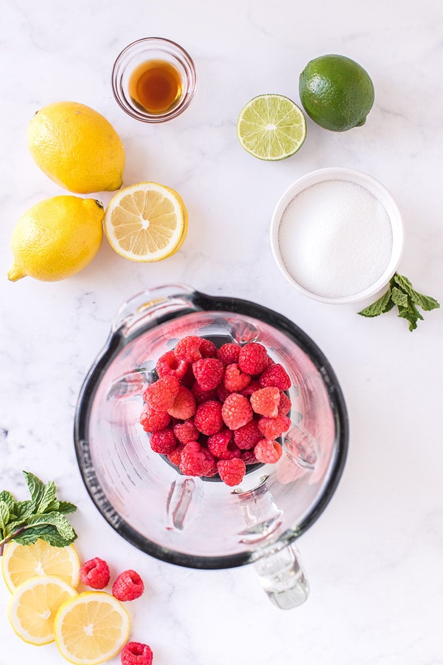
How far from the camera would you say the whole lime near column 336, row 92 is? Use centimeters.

64.8 centimeters

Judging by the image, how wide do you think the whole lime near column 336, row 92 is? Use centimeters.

5.1 centimeters

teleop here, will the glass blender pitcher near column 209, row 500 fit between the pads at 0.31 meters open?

yep

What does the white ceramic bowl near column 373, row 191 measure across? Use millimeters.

98 millimeters

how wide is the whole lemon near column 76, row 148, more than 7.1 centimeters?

nope

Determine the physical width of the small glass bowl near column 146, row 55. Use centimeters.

6.3 centimeters

